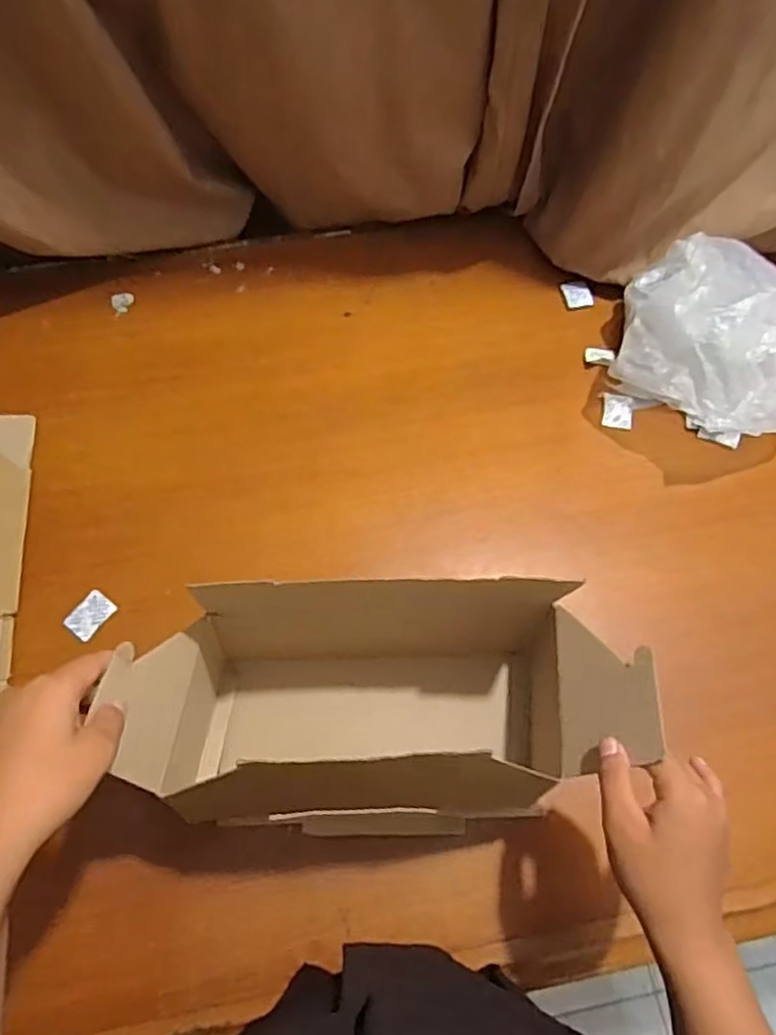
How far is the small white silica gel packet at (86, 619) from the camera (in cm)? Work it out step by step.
Opposite edges: (106, 596), (71, 635)
True size ≈ 4.7 cm
Size in the image = sqrt((106 - 71)^2 + (635 - 596)^2) = 52 px
Focal length ≈ 680 px
Distance = focal length * true size / size in the image = 680 * 4.7 / 52 = 61.5 cm
